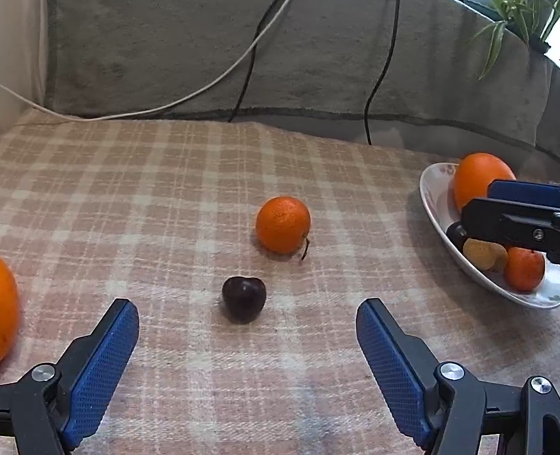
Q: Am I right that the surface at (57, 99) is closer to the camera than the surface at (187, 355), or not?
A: no
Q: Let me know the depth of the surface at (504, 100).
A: approximately 14.3 in
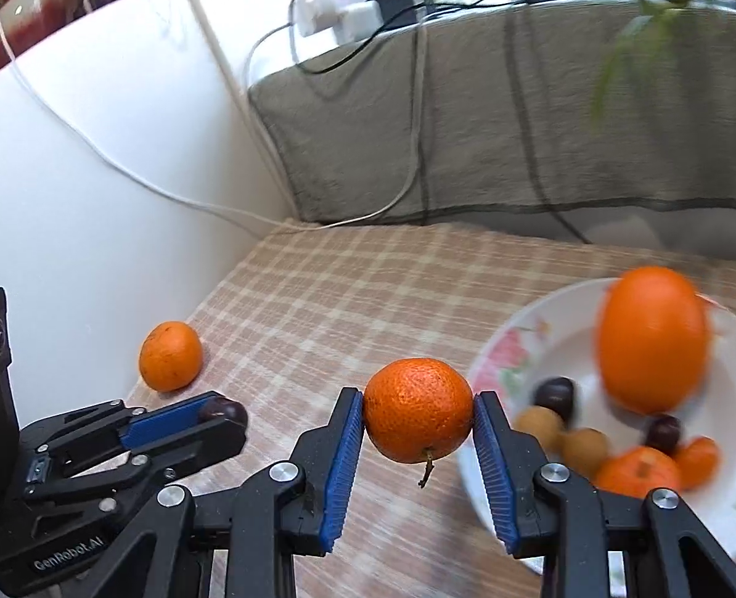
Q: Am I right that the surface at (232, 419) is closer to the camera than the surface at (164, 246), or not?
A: yes
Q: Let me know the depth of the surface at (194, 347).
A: approximately 13.4 in
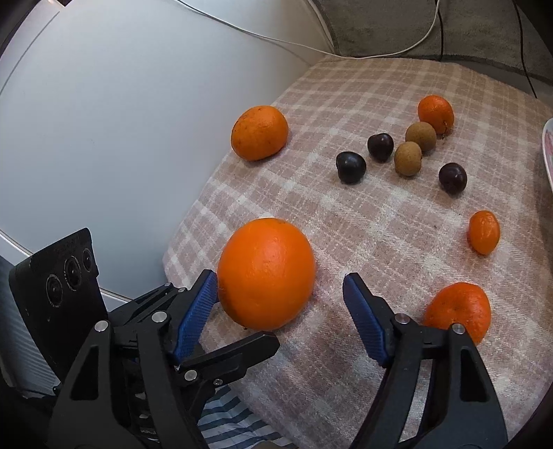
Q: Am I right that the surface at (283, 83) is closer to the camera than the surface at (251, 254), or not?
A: no
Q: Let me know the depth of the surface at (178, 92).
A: approximately 9.0 in
